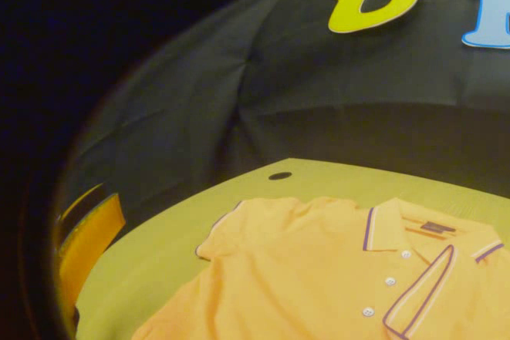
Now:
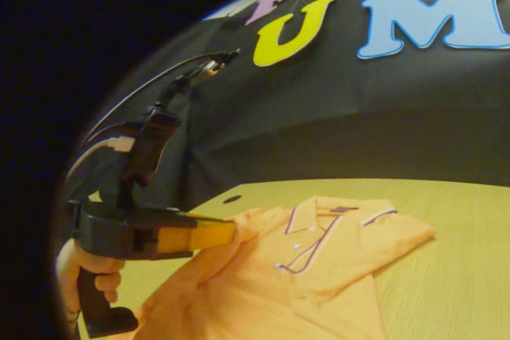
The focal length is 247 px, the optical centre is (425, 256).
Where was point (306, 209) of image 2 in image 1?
[388, 216]
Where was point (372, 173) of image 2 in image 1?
[457, 179]
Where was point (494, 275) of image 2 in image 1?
out of view
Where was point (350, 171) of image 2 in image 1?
[431, 171]
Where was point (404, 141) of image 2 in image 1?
[505, 151]
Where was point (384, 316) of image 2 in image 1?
out of view
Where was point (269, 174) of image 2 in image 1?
[328, 154]
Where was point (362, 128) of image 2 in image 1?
[457, 124]
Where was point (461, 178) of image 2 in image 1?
out of view
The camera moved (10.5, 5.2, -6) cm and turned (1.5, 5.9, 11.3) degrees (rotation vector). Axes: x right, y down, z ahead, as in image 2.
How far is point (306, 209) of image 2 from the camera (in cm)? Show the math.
In image 1: (388, 216)
Lens distortion: too large to triangulate
Depth by eye: about 36.2 cm
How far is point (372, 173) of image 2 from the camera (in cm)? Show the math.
In image 1: (457, 179)
Lens distortion: too large to triangulate
Depth by eye: about 53.6 cm
